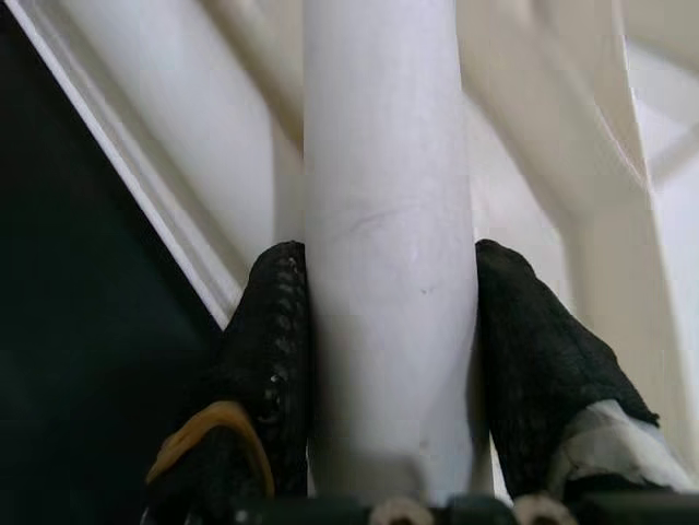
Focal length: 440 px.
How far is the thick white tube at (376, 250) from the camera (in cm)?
7.7
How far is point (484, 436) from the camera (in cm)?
7.1
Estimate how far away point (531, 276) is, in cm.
7.4
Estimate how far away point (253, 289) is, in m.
0.074
